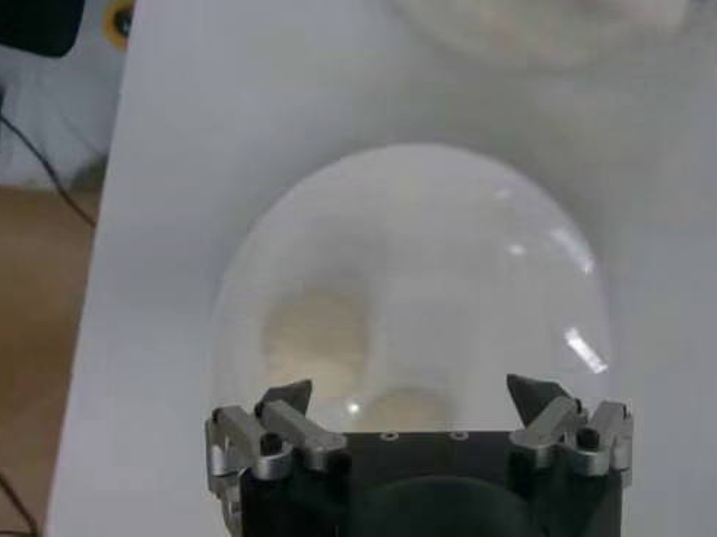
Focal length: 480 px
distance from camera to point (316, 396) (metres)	0.370
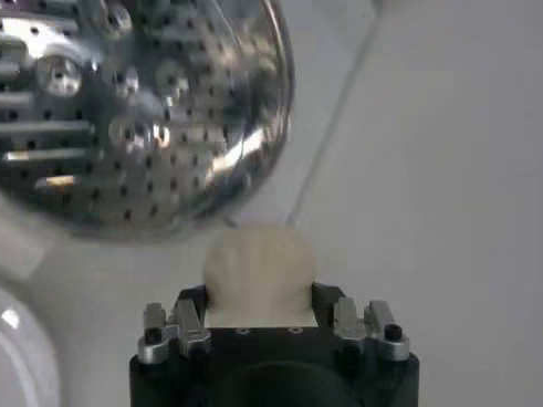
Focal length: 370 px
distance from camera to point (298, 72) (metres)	0.658
